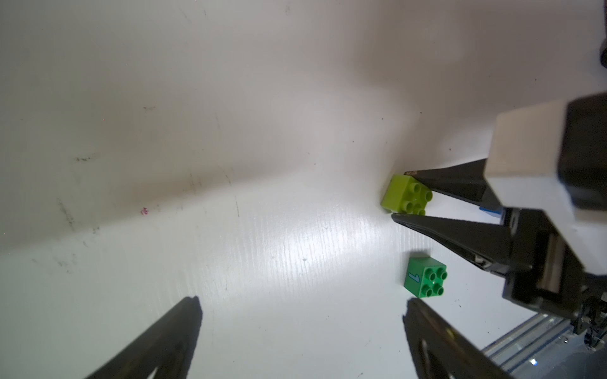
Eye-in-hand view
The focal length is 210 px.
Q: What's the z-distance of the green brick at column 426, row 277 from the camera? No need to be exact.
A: Depth: 21 centimetres.
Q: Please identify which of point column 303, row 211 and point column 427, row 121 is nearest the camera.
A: The nearer one is point column 303, row 211.
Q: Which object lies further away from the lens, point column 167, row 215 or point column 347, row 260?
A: It's point column 347, row 260.
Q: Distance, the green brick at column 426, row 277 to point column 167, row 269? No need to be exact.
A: Just about 23 centimetres.
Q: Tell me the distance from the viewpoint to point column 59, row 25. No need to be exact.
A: It's about 11 centimetres away.
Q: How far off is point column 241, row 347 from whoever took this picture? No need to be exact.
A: Depth: 18 centimetres.
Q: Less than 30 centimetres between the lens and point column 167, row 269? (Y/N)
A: Y.
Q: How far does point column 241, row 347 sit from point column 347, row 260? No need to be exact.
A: 11 centimetres
